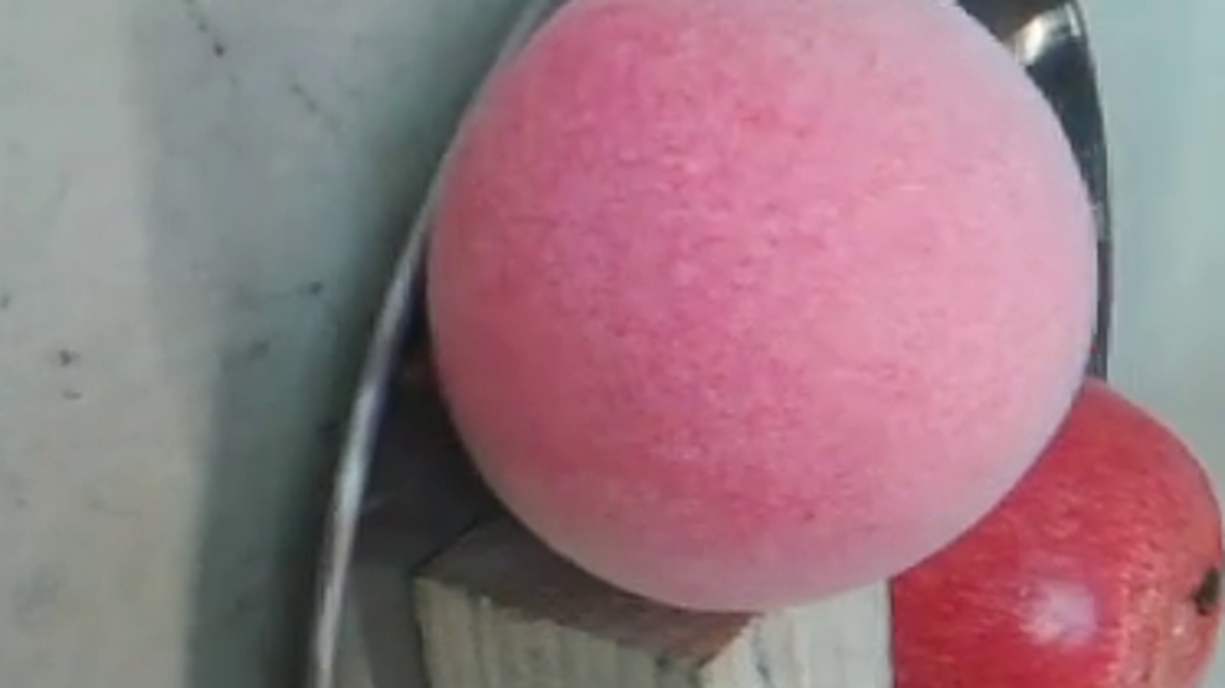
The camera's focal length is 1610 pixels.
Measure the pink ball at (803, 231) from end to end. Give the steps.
Actual span: about 7.3 cm
Edges: (519, 516), (993, 41)
Span in the image = sqrt((993 - 519)^2 + (516 - 41)^2) = 671 px
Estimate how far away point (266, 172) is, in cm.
19.4
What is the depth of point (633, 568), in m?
0.187
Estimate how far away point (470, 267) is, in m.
0.177
